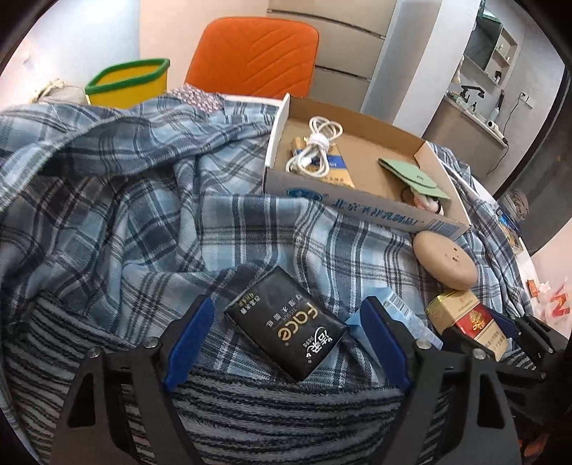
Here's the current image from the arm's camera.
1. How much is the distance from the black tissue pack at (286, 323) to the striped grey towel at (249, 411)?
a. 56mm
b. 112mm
a
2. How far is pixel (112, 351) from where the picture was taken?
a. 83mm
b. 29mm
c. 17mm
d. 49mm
a
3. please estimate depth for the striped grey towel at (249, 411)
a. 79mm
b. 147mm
a
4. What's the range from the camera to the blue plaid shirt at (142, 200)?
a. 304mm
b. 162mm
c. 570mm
b
